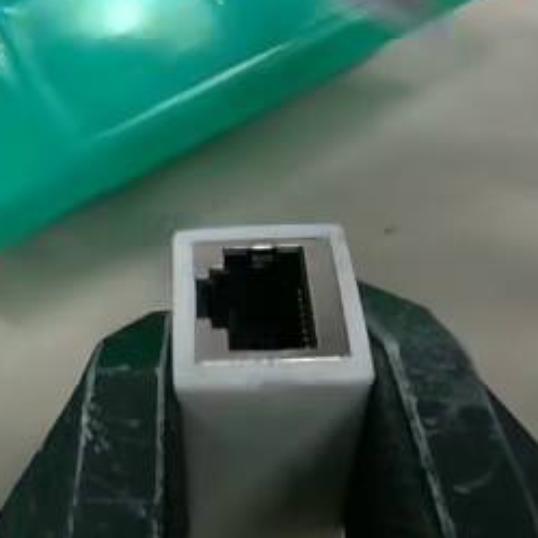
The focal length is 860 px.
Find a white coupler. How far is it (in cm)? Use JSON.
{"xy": [266, 377], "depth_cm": 7.5}
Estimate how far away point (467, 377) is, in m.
0.073
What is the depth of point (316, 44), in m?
0.139
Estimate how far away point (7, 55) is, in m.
0.114
